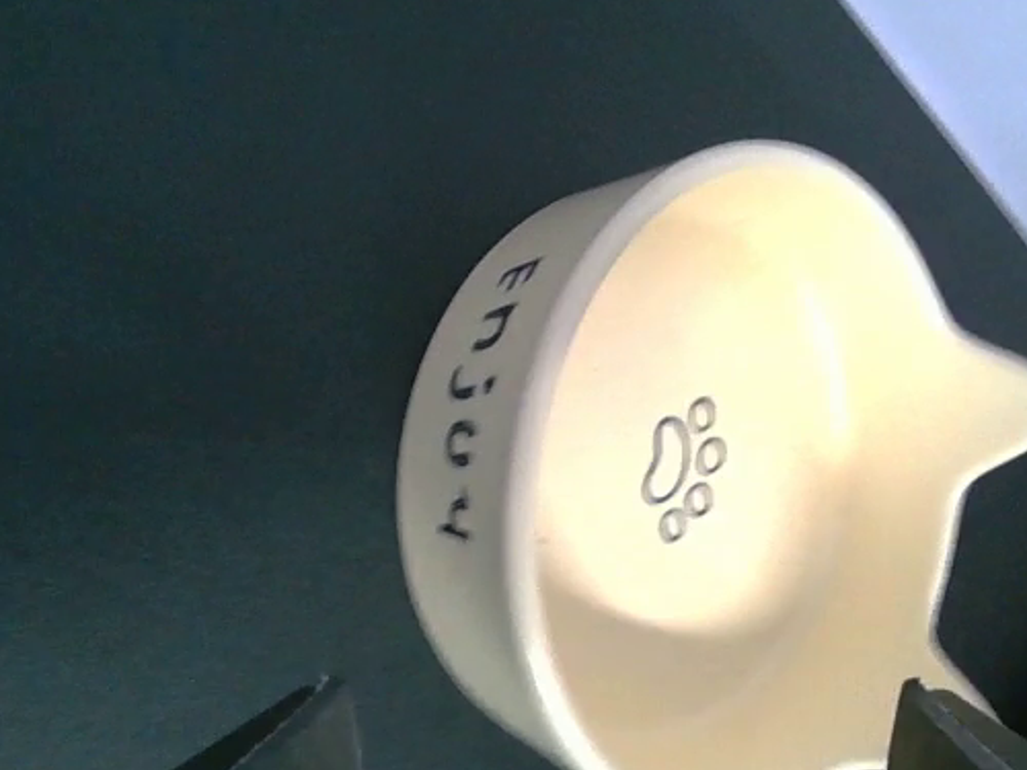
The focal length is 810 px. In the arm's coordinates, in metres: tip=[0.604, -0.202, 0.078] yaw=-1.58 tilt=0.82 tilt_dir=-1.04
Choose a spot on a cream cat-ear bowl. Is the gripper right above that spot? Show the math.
Cream cat-ear bowl: pixel (705, 413)
Spot straight below the gripper: (489, 668)
Gap right in the picture ~ 0.067 m
Gap up in the picture ~ 0.037 m
Picture right, in the arm's axes = (cos(yaw), sin(yaw)) = (cos(-1.58), sin(-1.58)) = (-0.009, -1.000)
Picture up, in the arm's axes = (-sin(yaw), cos(yaw)) = (1.000, -0.009)
Move = gap right * picture right + gap up * picture up = 0.067 * (-0.009, -1.000) + 0.037 * (1.000, -0.009) = (0.036, -0.067) m
New position = tip + move = (0.604, -0.202) + (0.036, -0.067) = (0.640, -0.269) m
Distance to move = sqrt(0.036**2 + (-0.067)**2) = 0.076 m
Lined up (within 0.02 m)? 0.076 >= 0.02, so no
